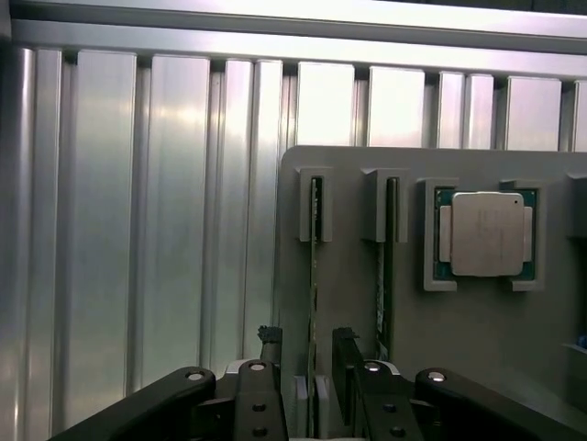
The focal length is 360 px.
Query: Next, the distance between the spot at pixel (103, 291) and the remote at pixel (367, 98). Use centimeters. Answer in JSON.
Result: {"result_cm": null}
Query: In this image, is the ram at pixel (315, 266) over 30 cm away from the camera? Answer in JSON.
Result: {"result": false}
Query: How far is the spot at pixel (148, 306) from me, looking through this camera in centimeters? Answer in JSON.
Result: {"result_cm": 19.6}
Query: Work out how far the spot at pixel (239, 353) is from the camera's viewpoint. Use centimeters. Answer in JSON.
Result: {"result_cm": 19.9}
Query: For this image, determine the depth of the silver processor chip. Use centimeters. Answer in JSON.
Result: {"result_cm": 18.3}
